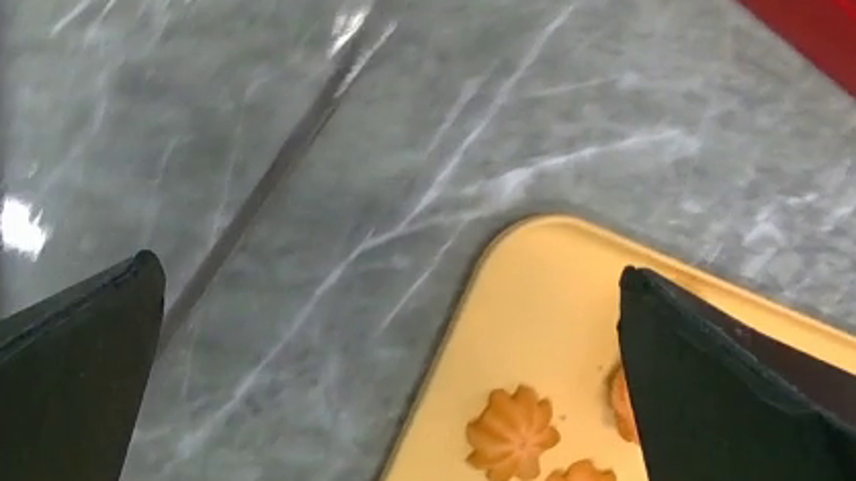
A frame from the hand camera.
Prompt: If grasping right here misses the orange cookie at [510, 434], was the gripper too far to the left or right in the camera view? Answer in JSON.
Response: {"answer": "left"}

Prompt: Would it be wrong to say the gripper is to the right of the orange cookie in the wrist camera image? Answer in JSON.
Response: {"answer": "yes"}

